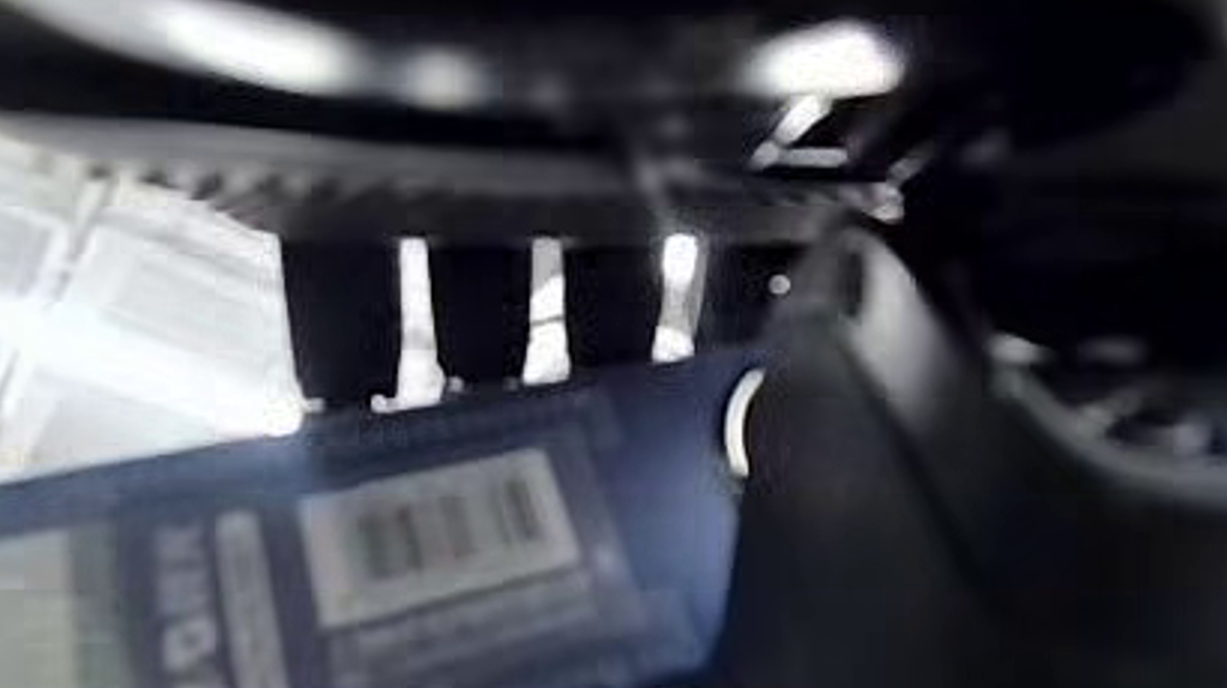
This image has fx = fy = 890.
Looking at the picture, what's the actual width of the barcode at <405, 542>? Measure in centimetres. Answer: about 1.2 cm
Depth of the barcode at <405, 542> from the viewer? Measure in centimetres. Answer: about 8.2 cm
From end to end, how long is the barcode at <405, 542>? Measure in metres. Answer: about 0.023 m
